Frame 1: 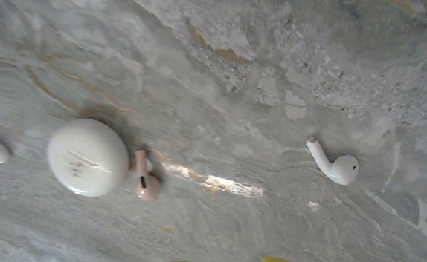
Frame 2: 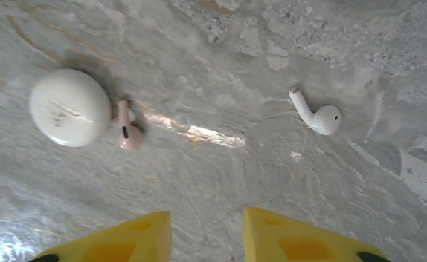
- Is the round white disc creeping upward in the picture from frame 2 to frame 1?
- No.
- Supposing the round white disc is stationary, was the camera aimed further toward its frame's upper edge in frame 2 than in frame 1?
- No.
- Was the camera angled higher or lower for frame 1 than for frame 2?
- Higher.
